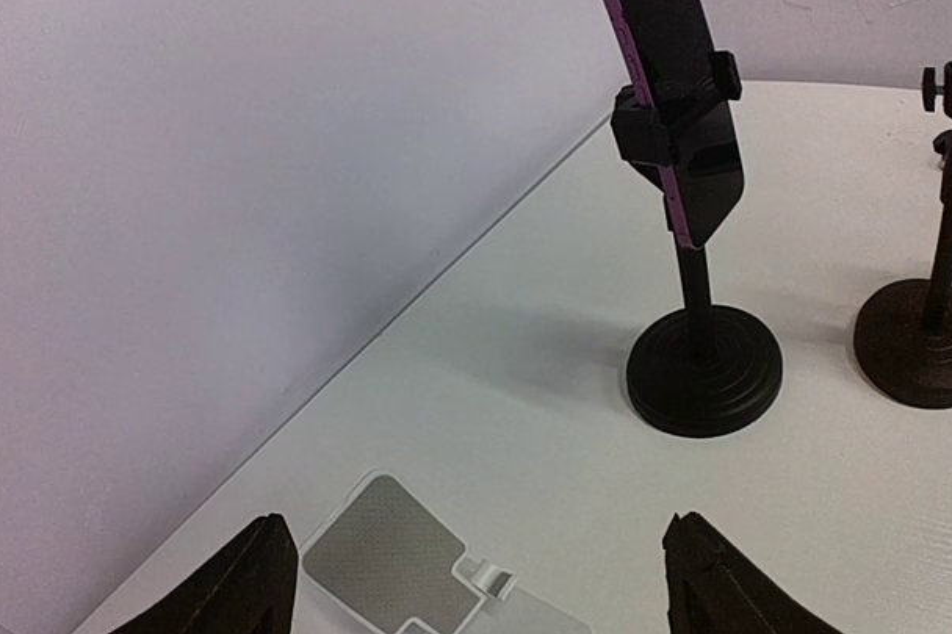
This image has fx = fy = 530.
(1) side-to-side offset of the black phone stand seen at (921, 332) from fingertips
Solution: Right: 0.299 meters.
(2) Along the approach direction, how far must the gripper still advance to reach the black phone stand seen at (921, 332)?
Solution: About 0.168 meters.
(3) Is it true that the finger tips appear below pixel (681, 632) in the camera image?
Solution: No.
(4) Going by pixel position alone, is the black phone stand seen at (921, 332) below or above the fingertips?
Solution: Above.
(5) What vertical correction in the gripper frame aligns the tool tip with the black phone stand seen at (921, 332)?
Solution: Down: 0.063 meters.
